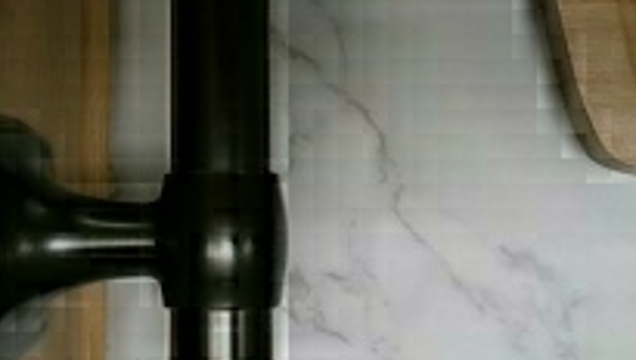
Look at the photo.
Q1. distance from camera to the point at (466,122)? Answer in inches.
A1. 11.1 in.

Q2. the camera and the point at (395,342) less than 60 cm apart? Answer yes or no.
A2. Yes.

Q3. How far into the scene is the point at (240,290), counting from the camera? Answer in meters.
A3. 0.192 m.

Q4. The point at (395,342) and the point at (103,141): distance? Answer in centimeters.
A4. 10.3 cm.

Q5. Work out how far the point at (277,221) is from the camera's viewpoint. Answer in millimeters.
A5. 198 mm.

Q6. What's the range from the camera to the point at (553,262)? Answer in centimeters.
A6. 28.0 cm.

